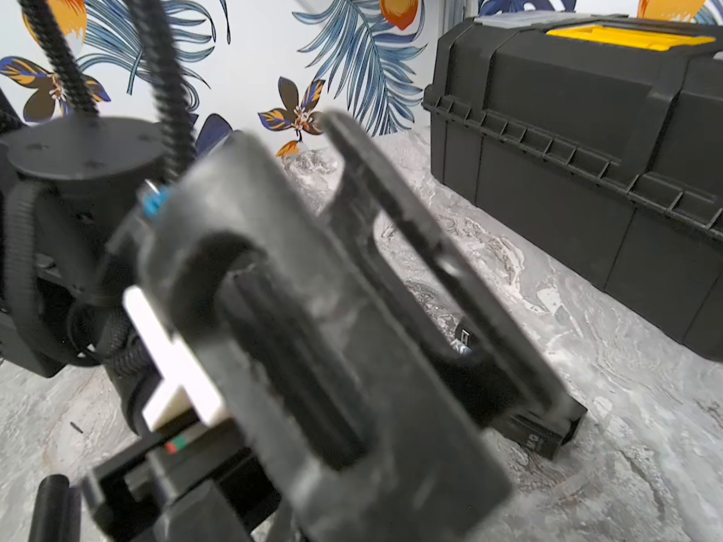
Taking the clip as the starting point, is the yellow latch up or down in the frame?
Up.
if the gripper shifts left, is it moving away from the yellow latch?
Yep.
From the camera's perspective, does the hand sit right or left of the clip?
Left.
